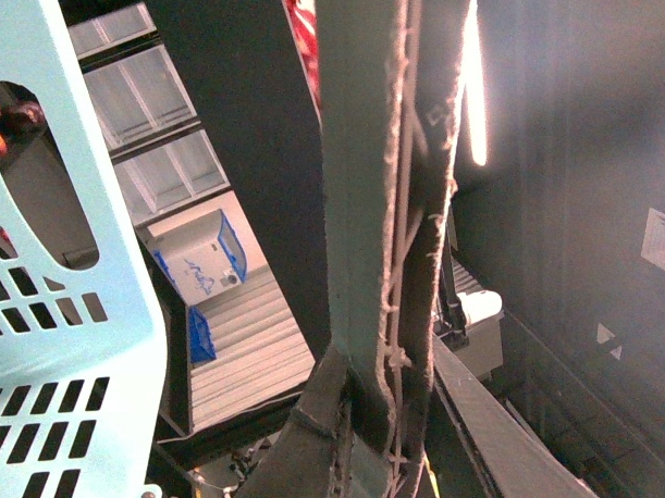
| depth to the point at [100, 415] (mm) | 248 |
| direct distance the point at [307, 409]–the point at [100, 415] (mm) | 231 |
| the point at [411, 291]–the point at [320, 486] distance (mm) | 32 |
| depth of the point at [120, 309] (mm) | 265 |
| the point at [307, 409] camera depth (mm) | 70 |
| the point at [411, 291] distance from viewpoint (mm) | 69 |
